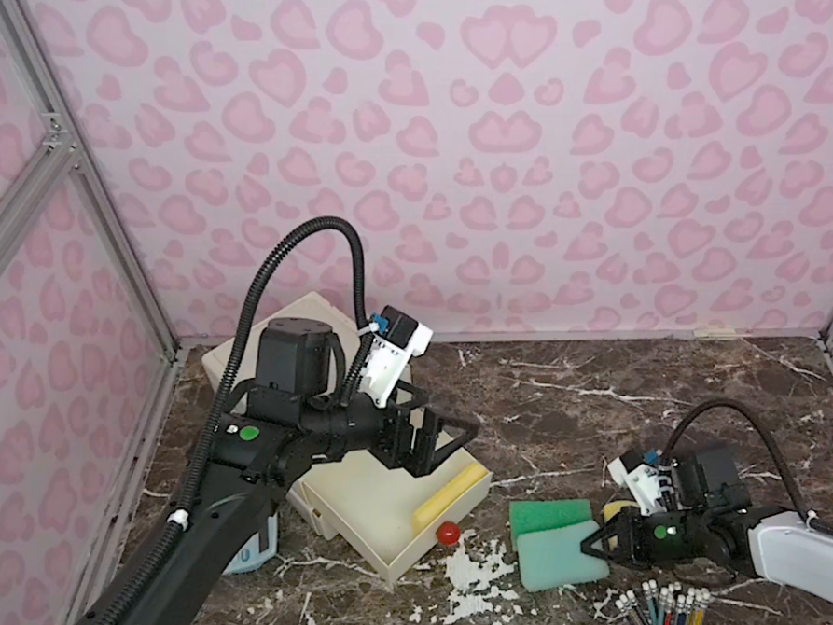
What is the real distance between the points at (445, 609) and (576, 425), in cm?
36.9
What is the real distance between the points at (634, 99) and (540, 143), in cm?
13.9
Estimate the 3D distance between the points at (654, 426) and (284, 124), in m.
0.712
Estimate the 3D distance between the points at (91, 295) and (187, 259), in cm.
15.8
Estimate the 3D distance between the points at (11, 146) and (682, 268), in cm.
98.1
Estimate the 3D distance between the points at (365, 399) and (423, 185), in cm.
49.1
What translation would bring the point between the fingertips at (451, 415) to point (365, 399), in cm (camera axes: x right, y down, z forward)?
-8.2, -1.8, -7.5
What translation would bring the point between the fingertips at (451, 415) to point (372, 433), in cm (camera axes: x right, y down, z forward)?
-7.4, 1.5, -8.6
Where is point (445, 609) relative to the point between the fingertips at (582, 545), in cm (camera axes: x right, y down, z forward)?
-17.8, 8.8, 1.7
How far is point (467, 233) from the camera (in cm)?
111.7
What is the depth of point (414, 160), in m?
1.018
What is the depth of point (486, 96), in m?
0.949
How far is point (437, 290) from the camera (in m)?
1.195
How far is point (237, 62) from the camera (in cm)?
91.2
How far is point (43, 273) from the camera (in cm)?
94.8
